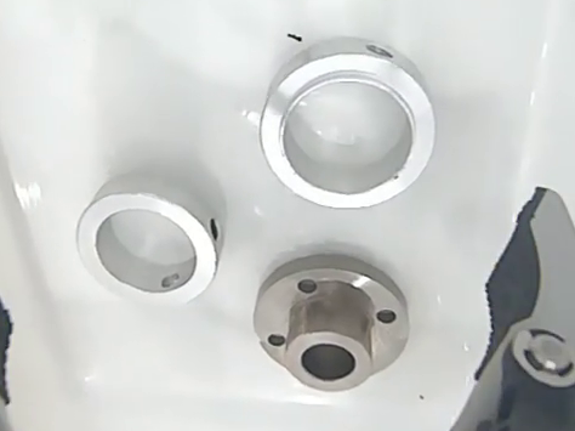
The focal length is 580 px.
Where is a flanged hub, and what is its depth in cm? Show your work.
Pixel: (322, 316)
Opposite edges: (295, 261), (368, 378)
Apparent size = sqrt((368 - 295)**2 + (378 - 261)**2) = 138 px
Actual size ~ 4.7 cm
Depth = focal length * actual size / apparent size = 580 * 4.7 / 138 = 19.8 cm
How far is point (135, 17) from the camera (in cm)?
17.4
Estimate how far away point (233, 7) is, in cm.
16.8
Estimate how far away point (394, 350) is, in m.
0.20
